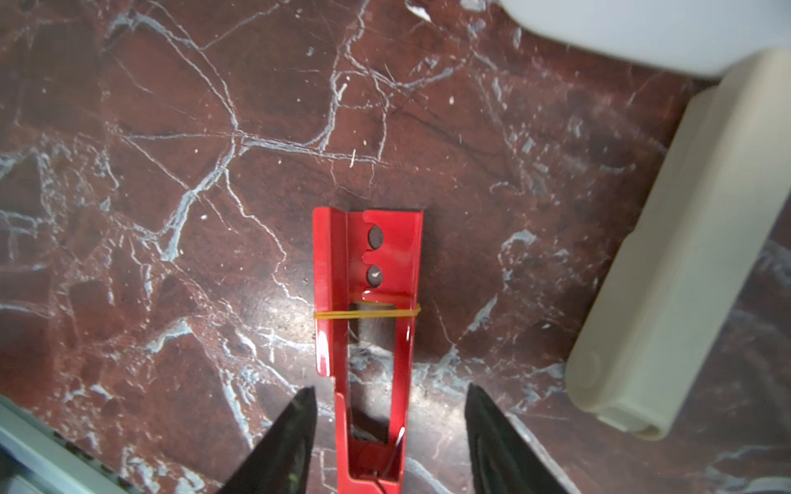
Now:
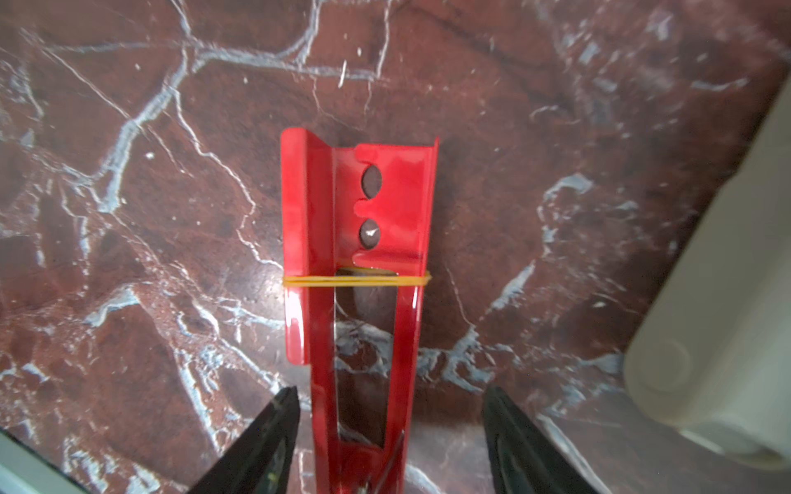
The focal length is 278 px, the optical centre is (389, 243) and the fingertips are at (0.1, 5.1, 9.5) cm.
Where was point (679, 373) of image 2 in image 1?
[594, 374]
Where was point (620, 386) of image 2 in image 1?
[564, 387]
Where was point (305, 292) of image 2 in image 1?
[329, 323]
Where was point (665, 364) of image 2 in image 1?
[587, 369]
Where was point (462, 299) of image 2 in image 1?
[445, 324]
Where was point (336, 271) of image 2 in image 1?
[349, 304]
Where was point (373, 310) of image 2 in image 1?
[378, 334]
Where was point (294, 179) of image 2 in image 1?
[322, 242]
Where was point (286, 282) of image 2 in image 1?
[317, 316]
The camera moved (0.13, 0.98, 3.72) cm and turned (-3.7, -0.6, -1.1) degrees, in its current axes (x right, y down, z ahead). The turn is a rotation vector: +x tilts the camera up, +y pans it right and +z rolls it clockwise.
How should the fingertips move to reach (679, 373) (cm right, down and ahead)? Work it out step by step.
Match in image 1: (594, 374)
Lens distortion: small
Corrected for the turn = (594, 374) rotated by (3.7, 0.6, 1.1) degrees = (590, 357)
Disparity in x = 590 - 679 = -89 px
Pixels from centre = 590 - 389 = 201 px
Depth = (focal length * move right - pixels from centre * move ahead) / disparity = (278 * 0.13 - 201 * 3.72) / (-89) = (36.14 - 747.72) / (-89) = -711.58 / (-89) = 8.0 cm
Right of the camera: about 8.4 cm
Down from the camera: about 3.5 cm
Offset = (right, down, depth) - fingertips = (8.4, 3.5, 8.0) - (0.1, 5.1, 9.5) = (8.3, -1.6, -1.5) cm
Is that point where the fingertips would close? no
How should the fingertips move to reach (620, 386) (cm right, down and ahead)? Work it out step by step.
Match in image 1: (564, 387)
Lens distortion: small
Corrected for the turn = (564, 387) rotated by (3.7, 0.6, 1.1) degrees = (560, 369)
Disparity in x = 560 - 620 = -60 px
Pixels from centre = 560 - 389 = 171 px
Depth = (focal length * move right - pixels from centre * move ahead) / disparity = (278 * 0.13 - 171 * 3.72) / (-60) = (36.14 - 636.12) / (-60) = -599.98 / (-60) = 10.0 cm
Right of the camera: about 8.3 cm
Down from the camera: about 4.8 cm
Offset = (right, down, depth) - fingertips = (8.3, 4.8, 10.0) - (0.1, 5.1, 9.5) = (8.2, -0.3, 0.5) cm
Is that point where the fingertips would close? no
